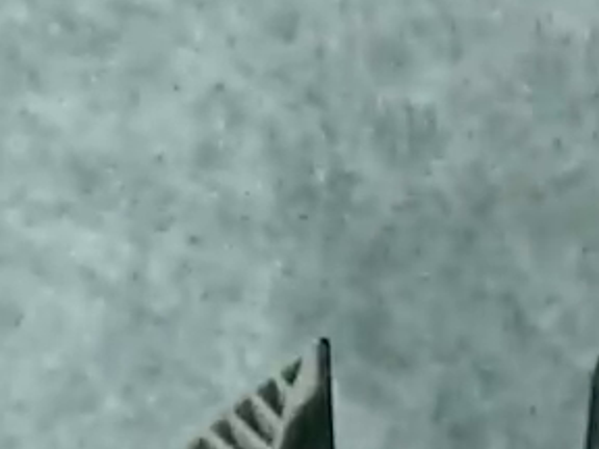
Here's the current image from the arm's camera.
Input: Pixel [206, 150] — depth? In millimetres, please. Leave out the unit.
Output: 128
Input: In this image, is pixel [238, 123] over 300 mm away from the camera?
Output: nope
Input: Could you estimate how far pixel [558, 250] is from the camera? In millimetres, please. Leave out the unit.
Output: 125
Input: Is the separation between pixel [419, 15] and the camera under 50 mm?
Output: nope
